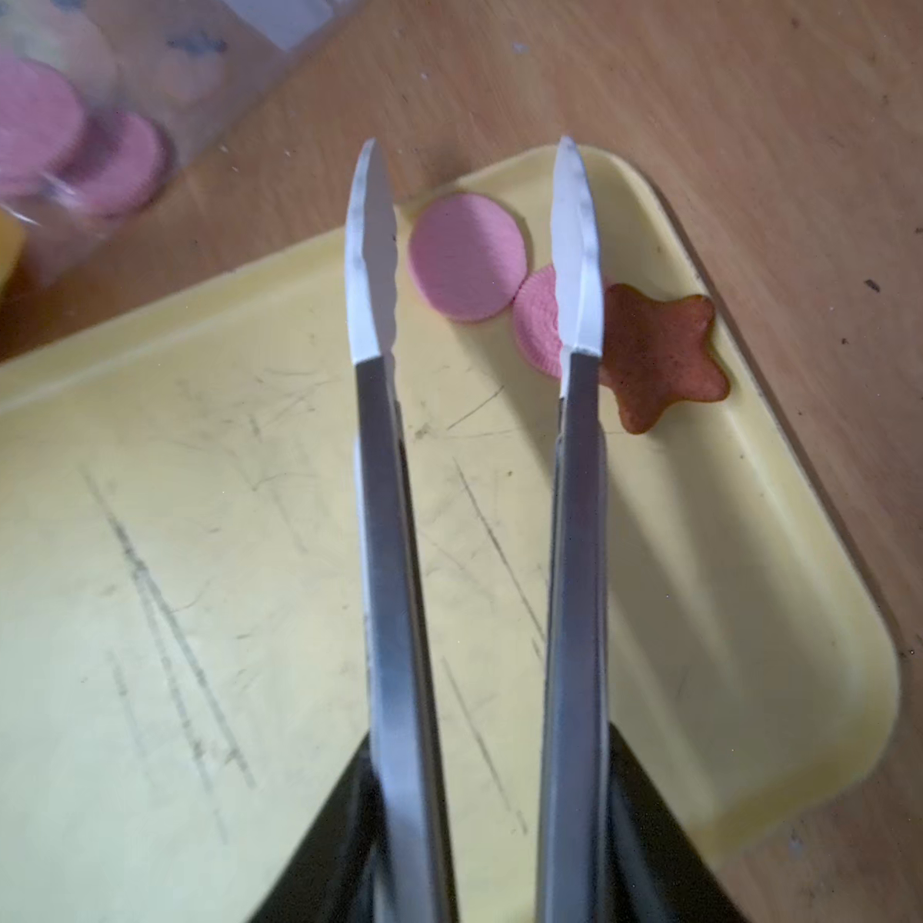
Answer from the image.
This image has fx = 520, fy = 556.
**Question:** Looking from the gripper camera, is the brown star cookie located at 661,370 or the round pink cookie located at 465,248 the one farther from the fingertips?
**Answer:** round pink cookie

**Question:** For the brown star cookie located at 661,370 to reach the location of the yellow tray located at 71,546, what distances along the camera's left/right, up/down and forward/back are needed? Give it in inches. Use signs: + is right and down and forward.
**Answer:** -7.8, 2.2, -0.1

